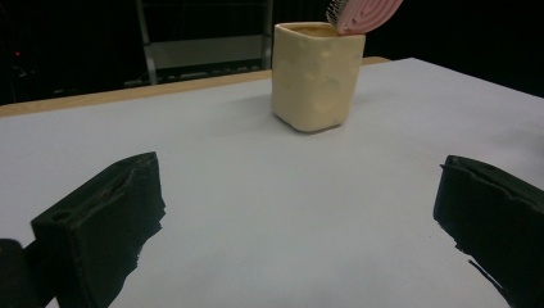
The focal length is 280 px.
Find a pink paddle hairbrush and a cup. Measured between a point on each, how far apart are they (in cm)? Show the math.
Pink paddle hairbrush: pixel (356, 16), depth ≈ 28.2 cm
Cup: pixel (316, 55), depth ≈ 28.0 cm
Offset across the image ≈ 5.8 cm
Depth offset = 28.2 - 28.0 = 0.2 cm
Distance = sqrt(offset across the image^2 + depth offset^2) = sqrt(5.8^2 + 0.2^2) = 5.8 cm
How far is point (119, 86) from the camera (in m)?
1.56
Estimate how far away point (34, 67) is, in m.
1.39
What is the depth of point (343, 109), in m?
0.34
